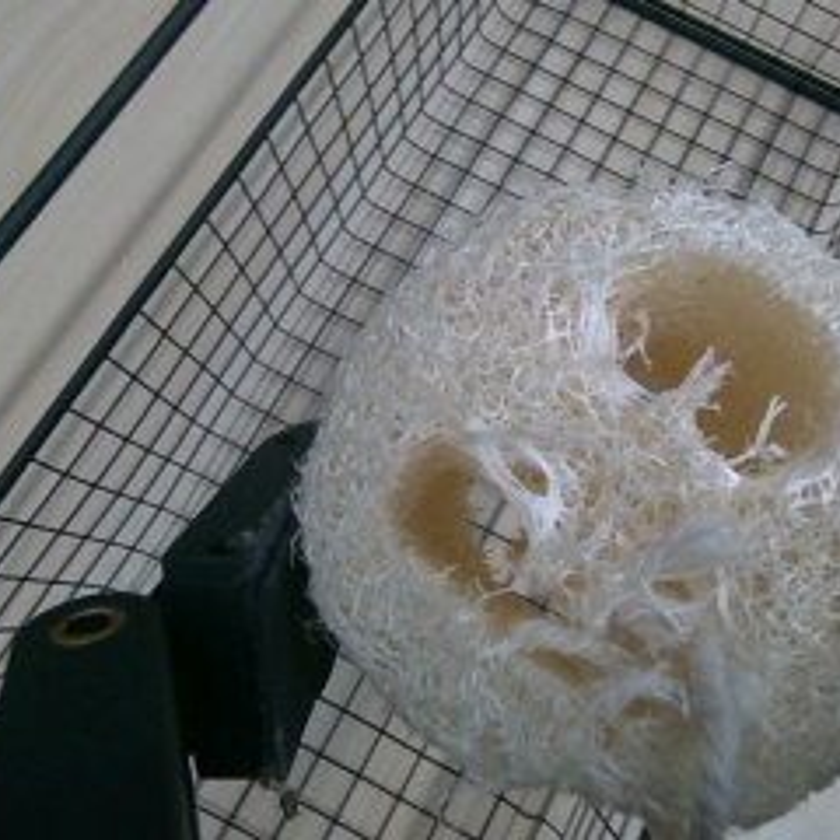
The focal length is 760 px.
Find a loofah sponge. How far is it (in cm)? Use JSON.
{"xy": [631, 481], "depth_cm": 6.6}
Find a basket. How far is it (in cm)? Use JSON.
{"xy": [460, 99], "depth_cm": 27.1}
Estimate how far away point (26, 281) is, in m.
0.241
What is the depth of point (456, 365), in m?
0.069
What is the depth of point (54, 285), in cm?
24.2
